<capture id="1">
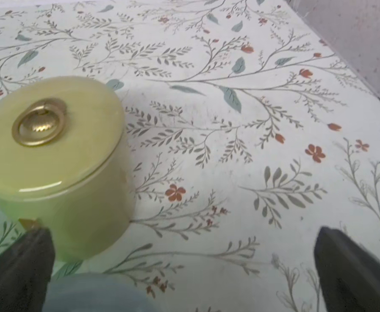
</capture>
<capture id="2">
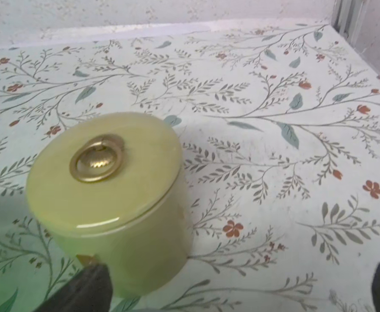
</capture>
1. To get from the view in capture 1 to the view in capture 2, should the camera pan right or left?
Left.
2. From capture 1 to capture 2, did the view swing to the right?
No.
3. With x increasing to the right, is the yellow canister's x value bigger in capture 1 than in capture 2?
No.
